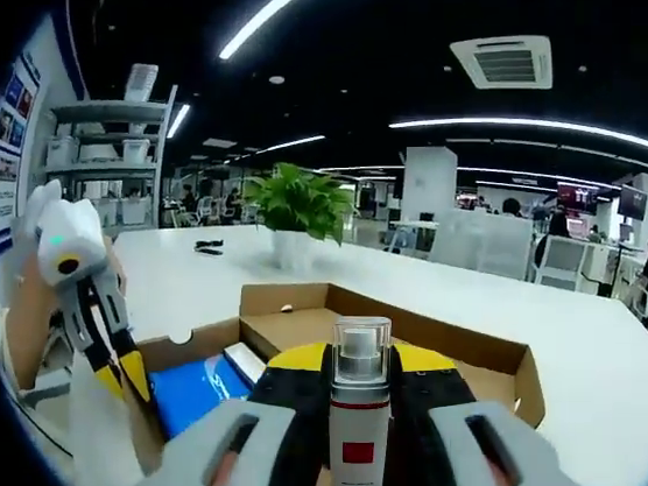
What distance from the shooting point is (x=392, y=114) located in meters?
3.584

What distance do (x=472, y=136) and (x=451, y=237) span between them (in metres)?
4.355

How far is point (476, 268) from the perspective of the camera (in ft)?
3.059

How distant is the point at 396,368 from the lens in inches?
3.46

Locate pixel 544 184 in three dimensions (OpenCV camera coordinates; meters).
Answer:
(4.676, -1.235, 3.559)

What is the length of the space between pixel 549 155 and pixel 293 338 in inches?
232.90

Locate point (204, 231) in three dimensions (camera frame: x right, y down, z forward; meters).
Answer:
(-0.779, -0.069, 1.463)

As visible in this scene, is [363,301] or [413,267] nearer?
[363,301]

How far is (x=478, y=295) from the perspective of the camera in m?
0.606

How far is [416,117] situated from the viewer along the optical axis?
3.466 meters

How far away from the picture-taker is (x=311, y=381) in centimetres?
7.3

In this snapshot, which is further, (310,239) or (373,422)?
(310,239)

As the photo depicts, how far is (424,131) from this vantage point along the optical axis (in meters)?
4.247

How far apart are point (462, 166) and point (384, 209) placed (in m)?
2.028

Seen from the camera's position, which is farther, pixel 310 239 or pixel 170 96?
pixel 170 96

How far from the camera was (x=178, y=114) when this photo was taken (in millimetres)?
3198

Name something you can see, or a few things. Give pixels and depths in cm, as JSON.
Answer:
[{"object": "small spray bottle", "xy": [359, 441], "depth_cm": 9.1}, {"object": "box", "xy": [437, 326], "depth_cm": 26.1}, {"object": "potted green plant", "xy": [291, 202], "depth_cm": 73.0}, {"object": "blue pack", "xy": [198, 389], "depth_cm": 17.7}]

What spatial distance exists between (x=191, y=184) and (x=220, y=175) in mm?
755
